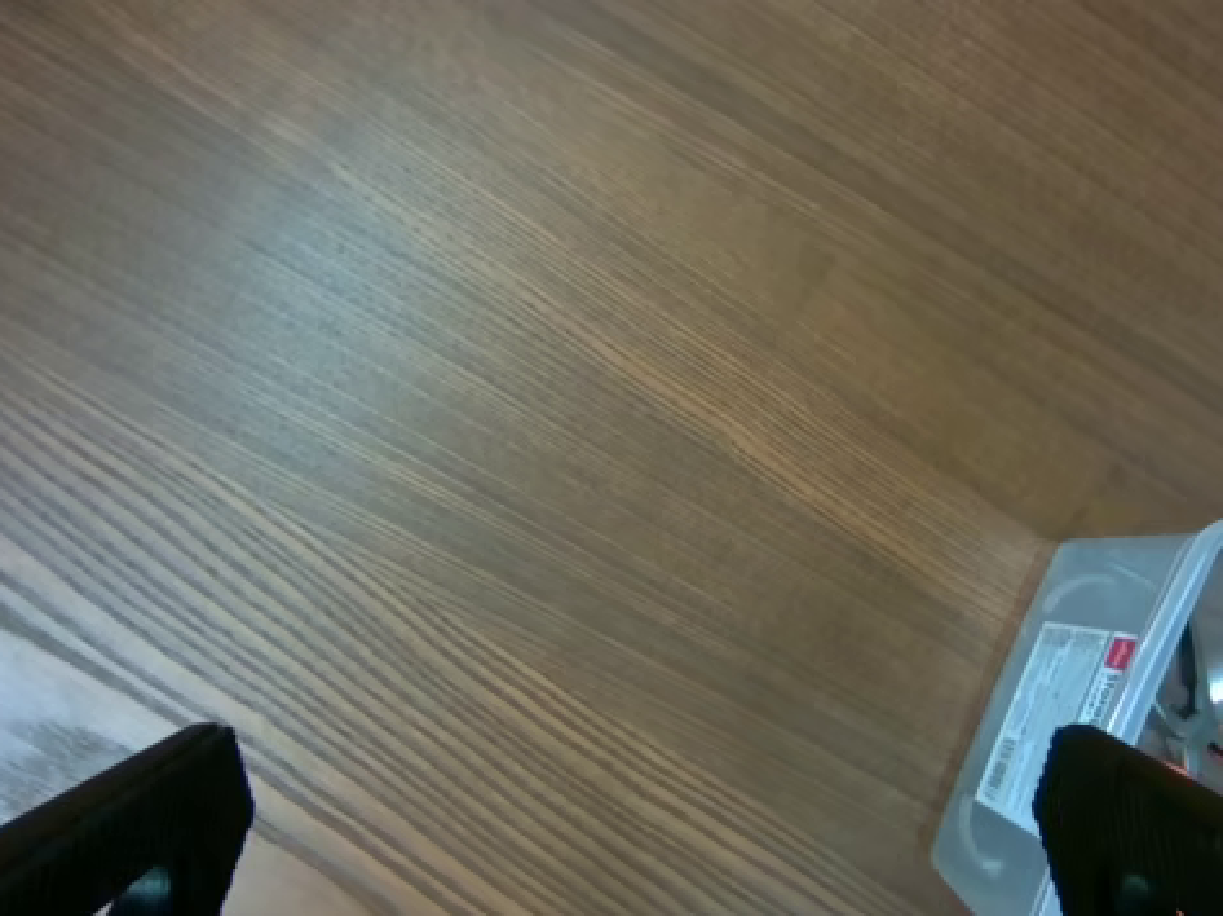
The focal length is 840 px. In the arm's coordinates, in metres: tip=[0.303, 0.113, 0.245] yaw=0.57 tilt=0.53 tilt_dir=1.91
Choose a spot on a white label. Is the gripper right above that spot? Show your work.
White label: at (1082, 655)
Going straight down, the gripper lands at: (565, 586)
Offset right in the picture ≈ 0.197 m
Offset up in the picture ≈ -0.023 m
Picture right, in the arm's axes = (cos(yaw), sin(yaw)) = (cos(0.57), sin(0.57)) = (0.842, 0.540)
Picture up, in the arm's axes = (-sin(yaw), cos(yaw)) = (-0.540, 0.842)
Move = offset right × picture right + offset up × picture up = 0.197 × (0.842, 0.540) + (-0.023) × (-0.540, 0.842) = (0.178, 0.087) m
New position = tip + move = (0.303, 0.113) + (0.178, 0.087) = (0.481, 0.200) m
Distance to move = √(0.178² + 0.087²) = 0.198 m
Lined up (within 0.02 m)? 0.198 ≥ 0.02, so no
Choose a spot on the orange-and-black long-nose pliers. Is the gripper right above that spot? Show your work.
Orange-and-black long-nose pliers: at (1193, 725)
Going straight down, the gripper lands at: (565, 586)
Offset right in the picture ≈ 0.282 m
Offset up in the picture ≈ -0.062 m
Picture right, in the arm's axes = (cos(yaw), sin(yaw)) = (cos(0.57), sin(0.57)) = (0.842, 0.540)
Picture up, in the arm's axes = (-sin(yaw), cos(yaw)) = (-0.540, 0.842)
Move = offset right × picture right + offset up × picture up = 0.282 × (0.842, 0.540) + (-0.062) × (-0.540, 0.842) = (0.271, 0.100) m
New position = tip + move = (0.303, 0.113) + (0.271, 0.100) = (0.574, 0.213) m
Distance to move = √(0.271² + 0.100²) = 0.289 m
Lined up (within 0.02 m)? 0.289 ≥ 0.02, so no
